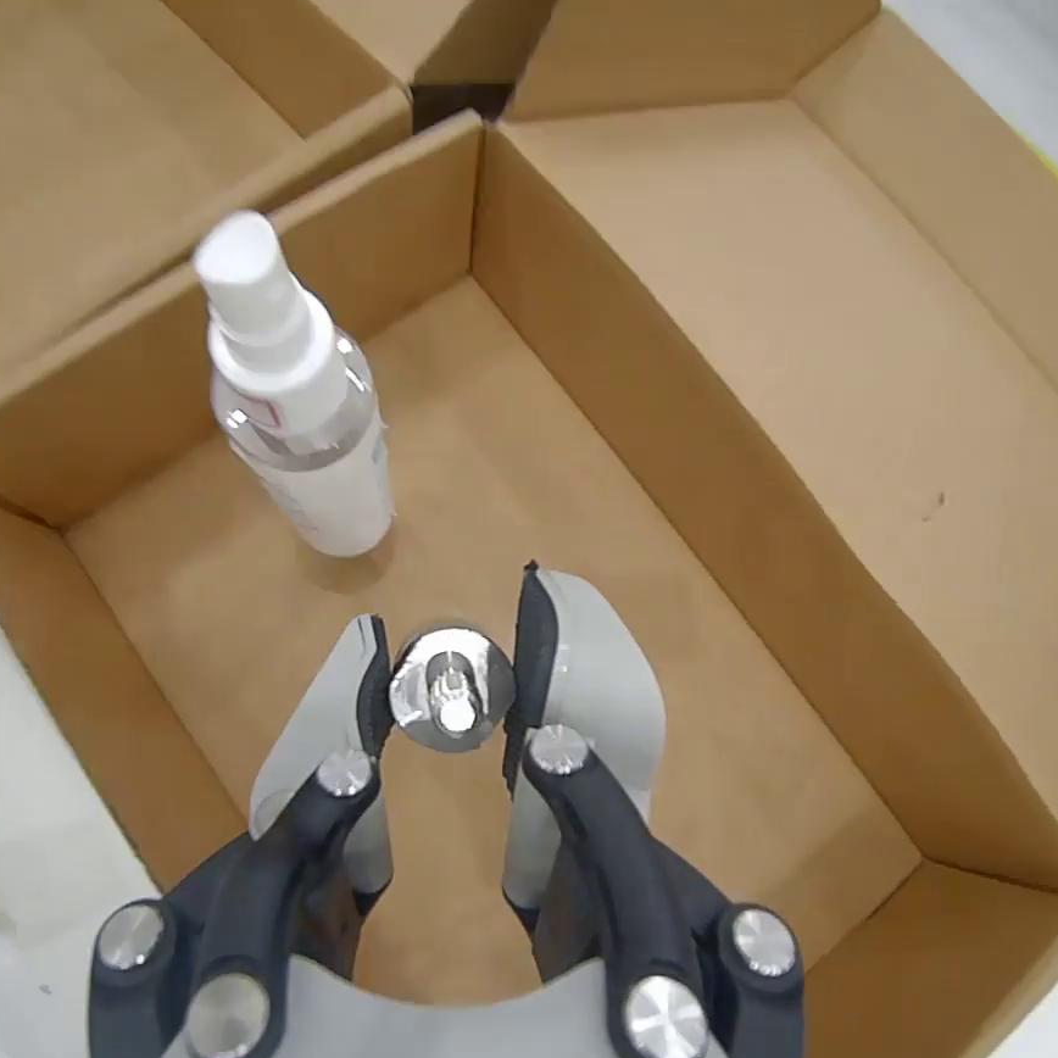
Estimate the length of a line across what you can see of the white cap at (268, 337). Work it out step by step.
Actual size ≈ 4.2 cm
Endpoints: (204, 239), (324, 422)
Apparent size = √((324 − 204)² + (422 − 239)²) = 219 px
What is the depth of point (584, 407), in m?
0.241
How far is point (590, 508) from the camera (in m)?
0.237
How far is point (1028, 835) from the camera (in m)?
0.170
